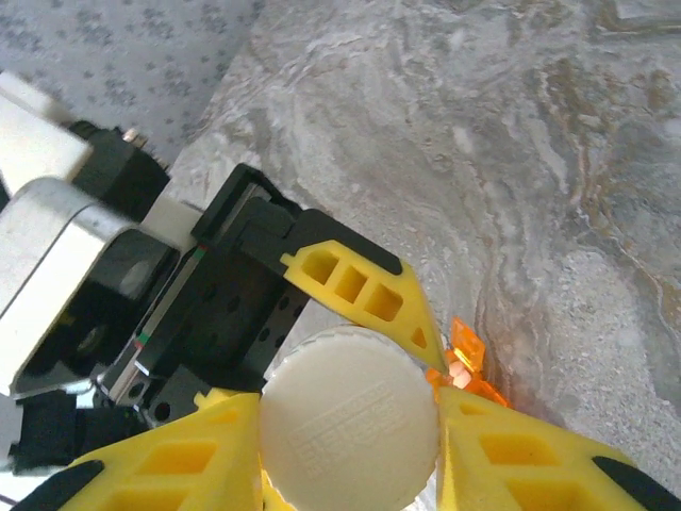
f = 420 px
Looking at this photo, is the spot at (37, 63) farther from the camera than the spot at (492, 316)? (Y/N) Y
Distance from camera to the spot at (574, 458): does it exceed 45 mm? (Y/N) Y
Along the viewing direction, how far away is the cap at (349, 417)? 88 mm
